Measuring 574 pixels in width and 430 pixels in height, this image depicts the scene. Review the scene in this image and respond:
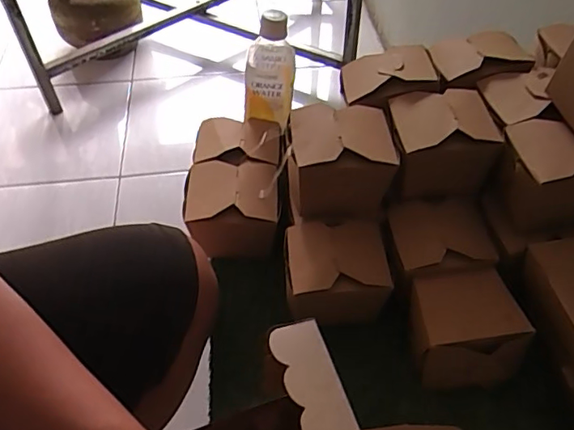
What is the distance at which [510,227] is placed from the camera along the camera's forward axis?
0.546 metres

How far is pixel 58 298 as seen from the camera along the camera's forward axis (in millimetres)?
463

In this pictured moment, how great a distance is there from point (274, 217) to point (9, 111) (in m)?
1.238

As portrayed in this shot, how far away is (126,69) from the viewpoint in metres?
1.596

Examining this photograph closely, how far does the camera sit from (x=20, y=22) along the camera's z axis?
131.9 centimetres

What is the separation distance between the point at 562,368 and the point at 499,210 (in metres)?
0.166

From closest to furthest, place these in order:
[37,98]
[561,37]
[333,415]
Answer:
1. [333,415]
2. [561,37]
3. [37,98]

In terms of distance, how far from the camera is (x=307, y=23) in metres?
2.051

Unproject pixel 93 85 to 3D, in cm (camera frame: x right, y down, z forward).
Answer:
(-58.2, -39.1, 160.7)

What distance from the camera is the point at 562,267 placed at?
0.483 meters

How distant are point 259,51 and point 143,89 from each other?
1.065 m

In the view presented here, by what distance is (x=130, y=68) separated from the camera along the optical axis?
160.8 cm

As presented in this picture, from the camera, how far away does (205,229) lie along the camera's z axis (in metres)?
0.562

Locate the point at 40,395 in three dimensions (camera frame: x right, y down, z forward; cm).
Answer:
(-14.6, 10.7, 31.7)

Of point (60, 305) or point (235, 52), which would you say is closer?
point (60, 305)

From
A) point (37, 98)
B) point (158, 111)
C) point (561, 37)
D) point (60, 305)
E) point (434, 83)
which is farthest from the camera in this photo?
point (158, 111)

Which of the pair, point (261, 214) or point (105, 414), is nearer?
point (105, 414)

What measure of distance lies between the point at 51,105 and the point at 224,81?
0.546 meters

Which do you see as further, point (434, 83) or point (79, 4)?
point (79, 4)

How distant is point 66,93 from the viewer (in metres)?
1.615

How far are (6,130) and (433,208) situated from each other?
1308 millimetres

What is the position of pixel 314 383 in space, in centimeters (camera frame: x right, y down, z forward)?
(1.6, 9.8, 30.5)

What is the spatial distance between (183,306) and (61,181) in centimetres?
99.7
